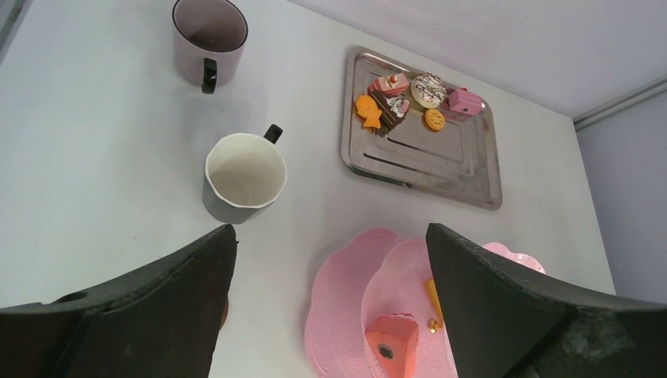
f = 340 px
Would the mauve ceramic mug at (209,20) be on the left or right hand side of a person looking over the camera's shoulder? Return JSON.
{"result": "left"}

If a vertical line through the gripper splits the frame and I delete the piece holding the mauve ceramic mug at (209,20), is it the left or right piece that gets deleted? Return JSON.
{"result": "left"}

